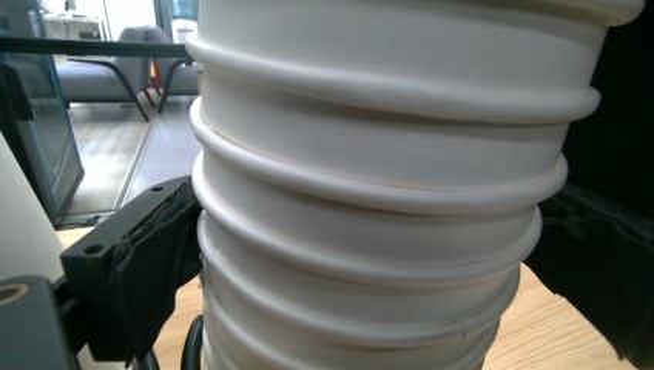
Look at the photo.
Q1. For this image, determine the depth of pixel (142,96). Answer in centimeters. A rough figure will do.
A1. 343

Q2. For this image, determine the depth of pixel (30,349). Answer in centimeters. A rough figure will do.
A2. 4

Q3. For this image, determine the depth of pixel (108,82). Answer in centimeters. A rough figure will do.
A3. 270

Q4. For this image, determine the depth of pixel (113,79). Answer in centimeters. A rough figure will do.
A4. 271

Q5. For this image, determine the depth of pixel (219,275). Answer in centimeters. A rough figure will do.
A5. 6

Q6. For this image, determine the depth of pixel (446,346). Answer in centimeters. A rough figure will do.
A6. 6

Q7. Let me know the depth of pixel (141,269). Answer in centimeters. A rough figure will do.
A7. 7

Q8. Roughly how far is pixel (142,96) from pixel (219,275) in the actual scene? Answer in centimeters. A rough figure will do.
A8. 397

